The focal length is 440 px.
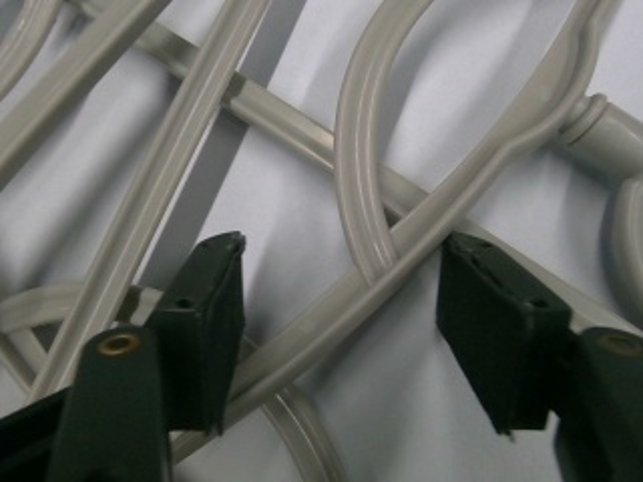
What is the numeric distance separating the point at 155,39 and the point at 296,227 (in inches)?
2.79

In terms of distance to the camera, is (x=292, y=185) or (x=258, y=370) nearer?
(x=258, y=370)

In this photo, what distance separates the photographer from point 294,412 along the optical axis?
106 mm

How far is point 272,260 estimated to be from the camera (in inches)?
4.62

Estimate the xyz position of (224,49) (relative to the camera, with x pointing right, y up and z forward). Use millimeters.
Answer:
(-26, 52, 116)

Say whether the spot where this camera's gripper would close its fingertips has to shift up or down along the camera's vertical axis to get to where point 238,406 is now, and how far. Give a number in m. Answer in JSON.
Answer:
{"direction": "down", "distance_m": 0.031}

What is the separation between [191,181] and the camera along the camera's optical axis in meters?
0.12

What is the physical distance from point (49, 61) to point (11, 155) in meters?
0.04

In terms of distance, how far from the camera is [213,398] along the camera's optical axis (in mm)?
73

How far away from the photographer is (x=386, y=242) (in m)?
0.10

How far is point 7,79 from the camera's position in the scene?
0.12 m

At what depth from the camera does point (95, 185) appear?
0.13m

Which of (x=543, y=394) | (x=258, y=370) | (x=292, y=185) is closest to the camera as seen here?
(x=543, y=394)

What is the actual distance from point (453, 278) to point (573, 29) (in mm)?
80

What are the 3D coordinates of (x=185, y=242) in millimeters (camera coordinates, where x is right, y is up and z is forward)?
(-38, 0, 120)

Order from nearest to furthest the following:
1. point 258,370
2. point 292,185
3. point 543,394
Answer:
1. point 543,394
2. point 258,370
3. point 292,185

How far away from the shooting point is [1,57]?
12.1 centimetres

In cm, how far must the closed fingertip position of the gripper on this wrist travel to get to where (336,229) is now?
1.1

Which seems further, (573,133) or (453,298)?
(573,133)

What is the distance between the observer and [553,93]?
0.11 meters

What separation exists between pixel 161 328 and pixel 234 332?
22mm

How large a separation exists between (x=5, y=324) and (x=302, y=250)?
0.272 feet

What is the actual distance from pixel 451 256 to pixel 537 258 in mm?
36

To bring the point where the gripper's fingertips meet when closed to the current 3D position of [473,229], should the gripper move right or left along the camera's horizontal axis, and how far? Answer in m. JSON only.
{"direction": "right", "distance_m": 0.034}

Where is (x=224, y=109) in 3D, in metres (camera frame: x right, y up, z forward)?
(-0.029, 0.038, 0.126)

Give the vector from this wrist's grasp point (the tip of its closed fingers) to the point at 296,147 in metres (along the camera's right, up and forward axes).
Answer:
(-0.010, 0.033, 0.003)
